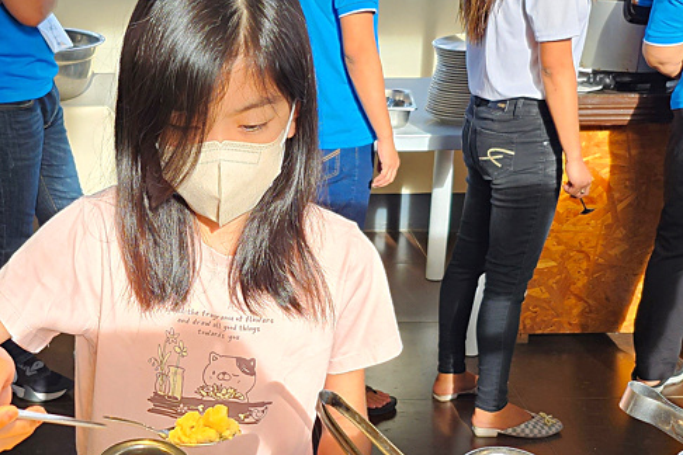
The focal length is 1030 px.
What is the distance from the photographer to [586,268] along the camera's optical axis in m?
3.95

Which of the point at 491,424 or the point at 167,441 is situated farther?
the point at 491,424

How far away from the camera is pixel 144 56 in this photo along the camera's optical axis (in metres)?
1.36

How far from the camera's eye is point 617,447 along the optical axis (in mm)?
3273

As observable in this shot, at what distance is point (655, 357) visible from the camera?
3.56m

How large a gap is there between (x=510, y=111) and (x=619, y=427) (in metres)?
1.11

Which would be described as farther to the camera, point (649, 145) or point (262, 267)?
point (649, 145)

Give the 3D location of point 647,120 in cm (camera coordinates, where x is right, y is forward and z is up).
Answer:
(102, 370, 36)

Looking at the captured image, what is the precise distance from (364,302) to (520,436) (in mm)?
1863

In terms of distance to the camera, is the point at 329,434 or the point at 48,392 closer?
the point at 329,434

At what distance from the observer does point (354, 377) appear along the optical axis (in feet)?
5.15

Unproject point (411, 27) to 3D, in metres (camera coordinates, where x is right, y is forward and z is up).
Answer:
(0.32, 5.10, 0.96)

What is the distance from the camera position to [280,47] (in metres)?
1.40

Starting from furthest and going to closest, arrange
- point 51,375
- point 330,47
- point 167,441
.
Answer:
point 51,375 → point 330,47 → point 167,441

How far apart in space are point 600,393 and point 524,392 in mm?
252

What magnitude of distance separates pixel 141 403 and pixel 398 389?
2147 millimetres

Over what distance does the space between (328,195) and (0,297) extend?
62.9 inches

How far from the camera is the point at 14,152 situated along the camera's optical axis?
3.03m

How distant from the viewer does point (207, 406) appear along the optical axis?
1471 mm

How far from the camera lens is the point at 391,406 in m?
3.38

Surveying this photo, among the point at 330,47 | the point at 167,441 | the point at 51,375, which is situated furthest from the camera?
the point at 51,375

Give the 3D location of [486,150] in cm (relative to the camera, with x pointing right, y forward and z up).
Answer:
(41, 307, 22)

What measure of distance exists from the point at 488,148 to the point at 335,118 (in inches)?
18.7
